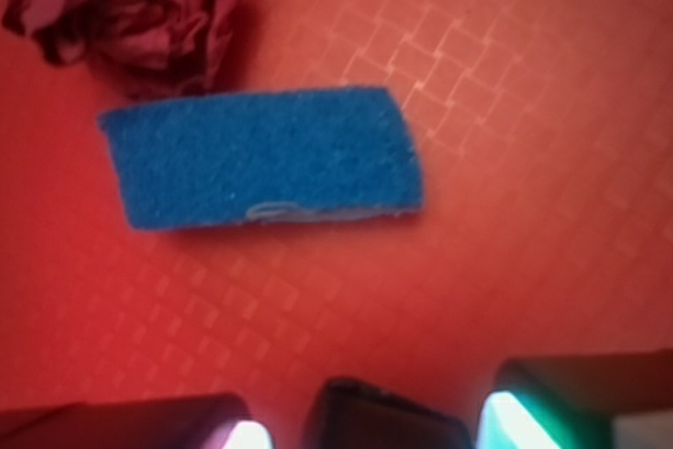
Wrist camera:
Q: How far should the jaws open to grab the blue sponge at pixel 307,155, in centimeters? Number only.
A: 2.5
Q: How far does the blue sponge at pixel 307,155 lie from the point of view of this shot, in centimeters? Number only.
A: 9.0
